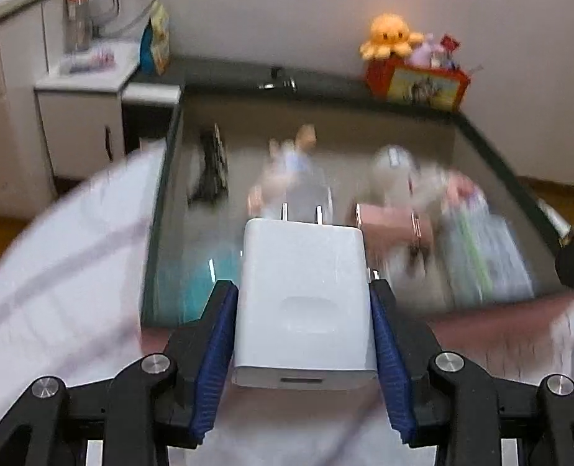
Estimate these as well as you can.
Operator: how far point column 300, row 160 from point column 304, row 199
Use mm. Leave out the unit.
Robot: 61
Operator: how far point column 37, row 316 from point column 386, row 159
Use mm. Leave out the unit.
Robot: 266
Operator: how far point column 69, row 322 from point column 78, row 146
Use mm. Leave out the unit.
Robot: 1104
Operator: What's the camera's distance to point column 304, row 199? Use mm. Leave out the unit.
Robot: 233
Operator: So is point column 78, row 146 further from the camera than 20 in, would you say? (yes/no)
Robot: yes
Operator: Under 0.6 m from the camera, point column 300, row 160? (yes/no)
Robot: yes
